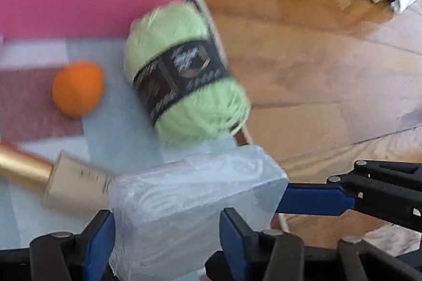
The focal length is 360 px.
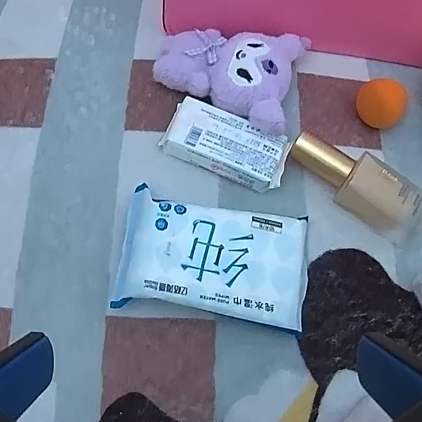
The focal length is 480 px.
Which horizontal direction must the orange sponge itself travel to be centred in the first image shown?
Right
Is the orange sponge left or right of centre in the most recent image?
Right
